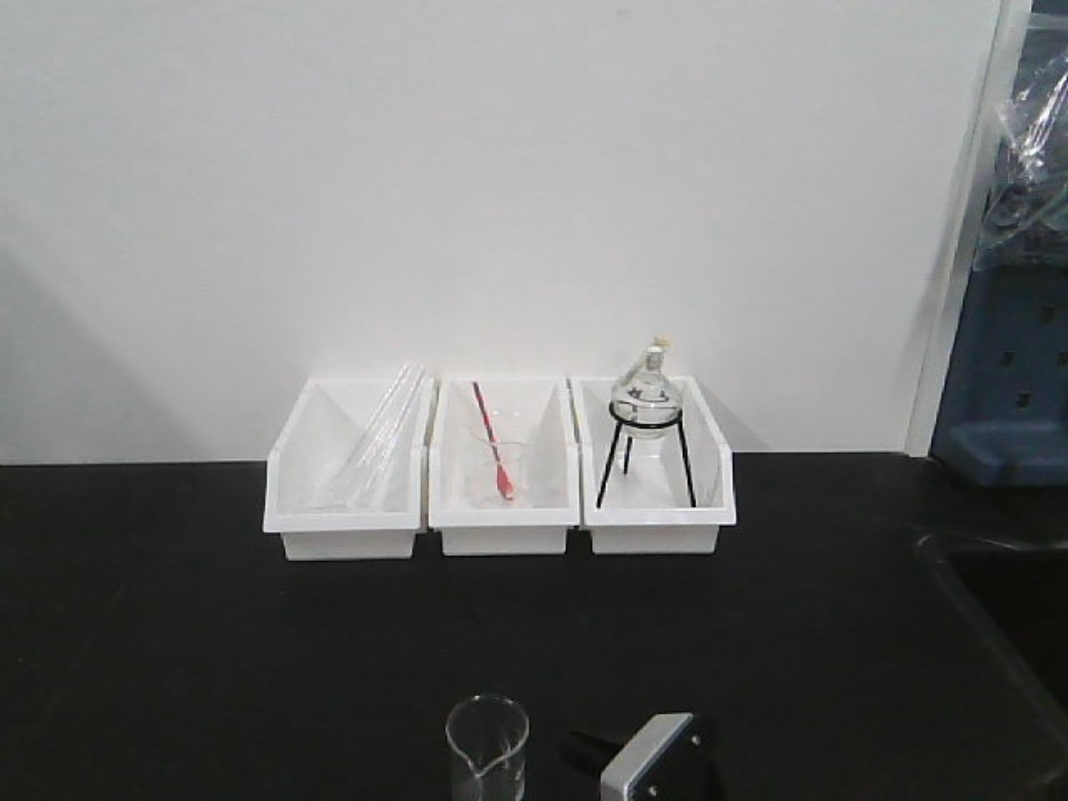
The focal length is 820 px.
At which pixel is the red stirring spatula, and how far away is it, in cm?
(506, 489), 95.5 cm
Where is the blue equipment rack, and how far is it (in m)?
(1002, 419), 1.026 m
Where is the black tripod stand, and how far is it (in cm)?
(619, 426), 101.7 cm
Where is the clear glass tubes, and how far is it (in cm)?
(349, 484), 97.5 cm
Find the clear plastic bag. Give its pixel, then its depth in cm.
(1025, 212), 86.1 cm
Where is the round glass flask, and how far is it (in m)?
(646, 403), 0.926 m
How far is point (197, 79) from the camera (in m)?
0.87
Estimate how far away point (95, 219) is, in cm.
91.9
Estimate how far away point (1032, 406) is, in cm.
101.5
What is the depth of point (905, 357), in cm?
102.8
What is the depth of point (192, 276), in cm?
95.8
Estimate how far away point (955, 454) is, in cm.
99.8
